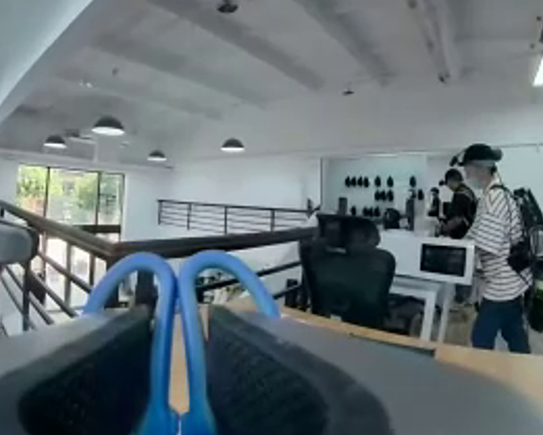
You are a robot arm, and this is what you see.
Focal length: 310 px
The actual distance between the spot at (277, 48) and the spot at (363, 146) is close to 279 cm.
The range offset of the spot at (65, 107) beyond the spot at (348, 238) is 390 cm.
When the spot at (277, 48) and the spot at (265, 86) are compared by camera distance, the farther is the spot at (265, 86).
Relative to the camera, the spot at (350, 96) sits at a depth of 645 cm.
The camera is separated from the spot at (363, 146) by 649 cm.
